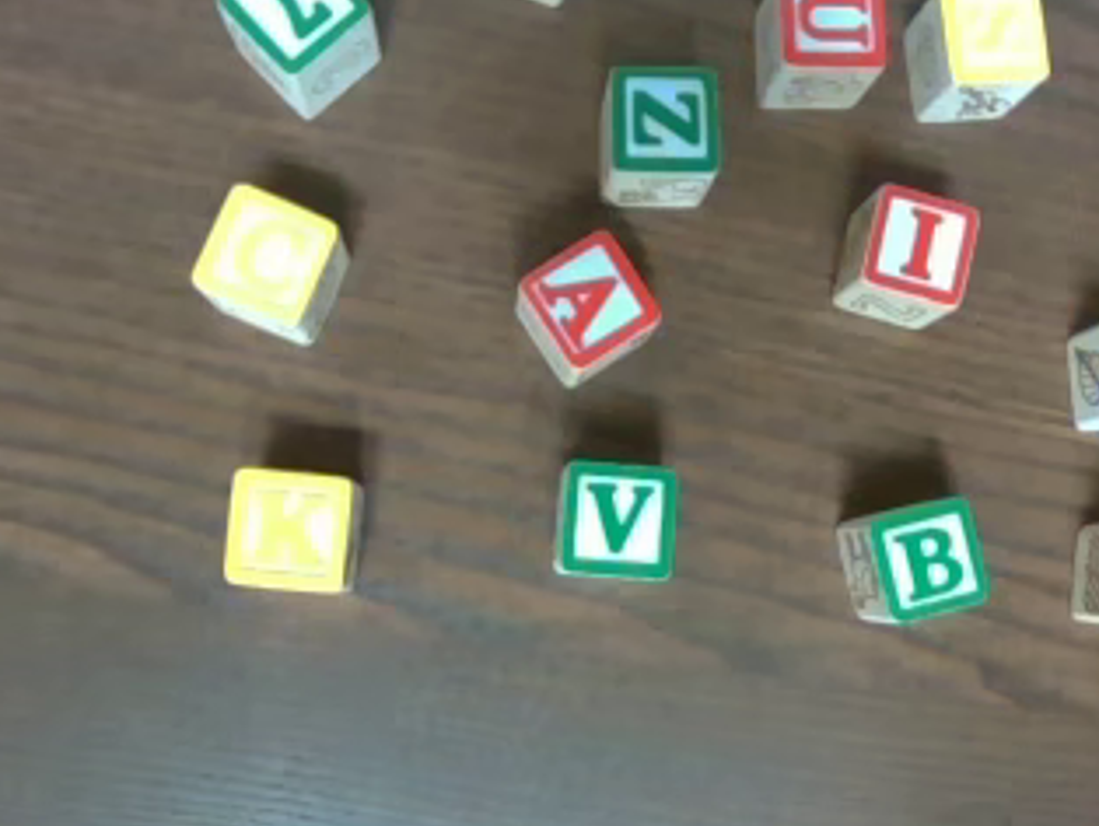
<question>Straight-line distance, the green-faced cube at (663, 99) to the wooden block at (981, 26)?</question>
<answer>3.8 inches</answer>
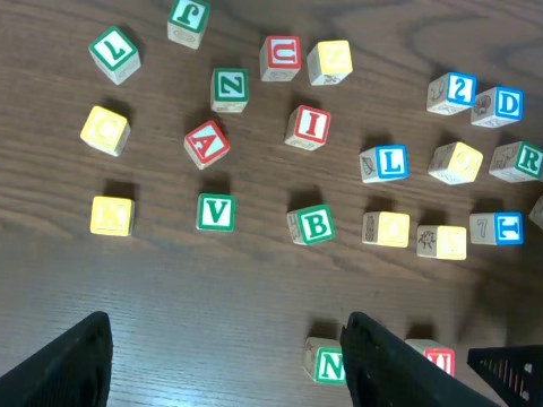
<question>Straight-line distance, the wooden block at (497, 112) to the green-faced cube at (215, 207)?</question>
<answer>11.4 inches</answer>
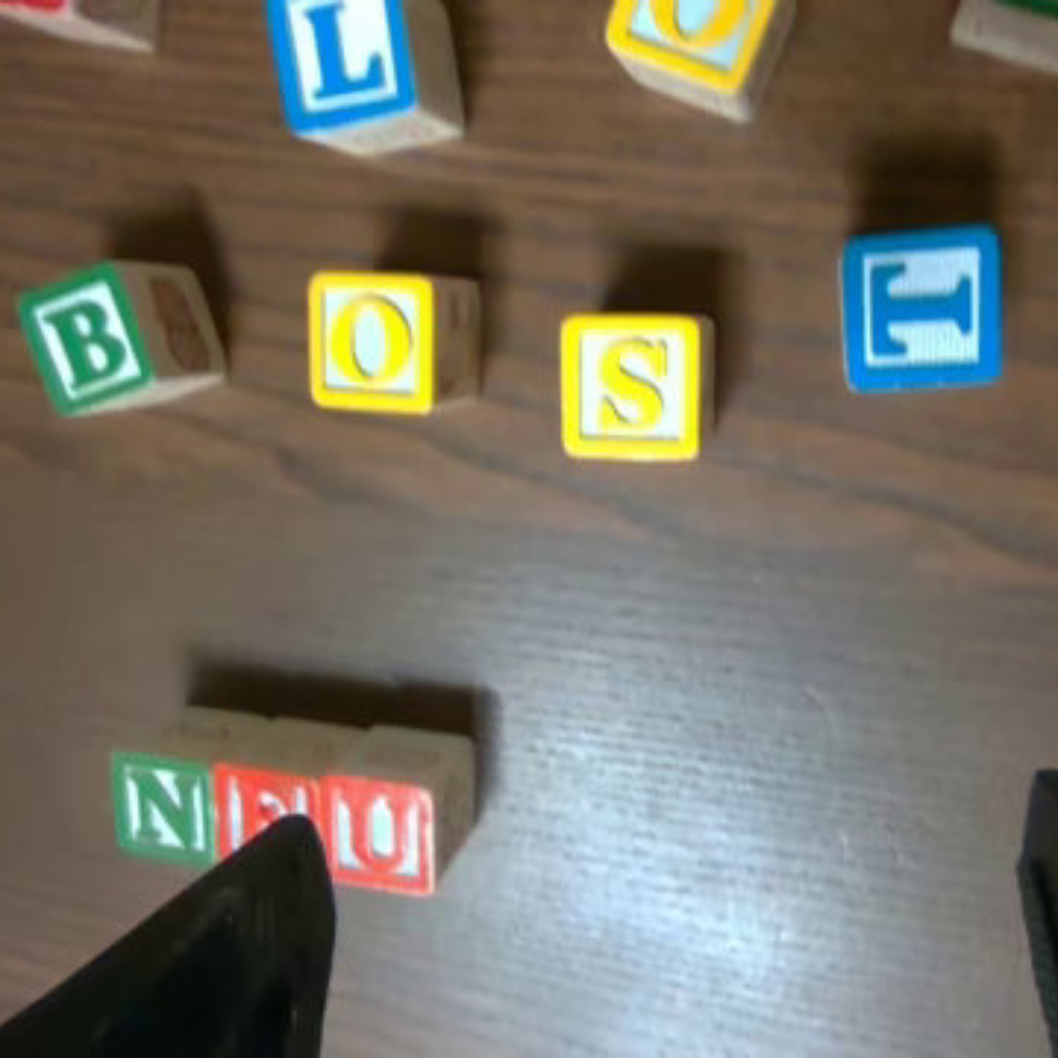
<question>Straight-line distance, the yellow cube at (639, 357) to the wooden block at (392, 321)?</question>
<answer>2.2 inches</answer>
